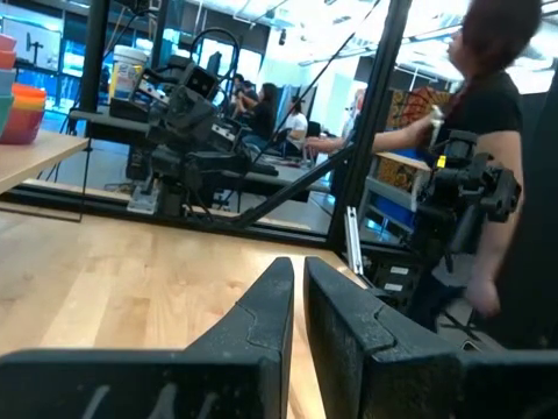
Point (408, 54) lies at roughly 4737 millimeters from the camera.
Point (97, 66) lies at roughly 1069 millimeters from the camera.
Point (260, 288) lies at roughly 84 millimeters from the camera.
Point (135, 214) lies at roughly 707 millimeters from the camera.
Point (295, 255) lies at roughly 741 millimeters from the camera.
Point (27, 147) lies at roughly 456 millimeters from the camera.
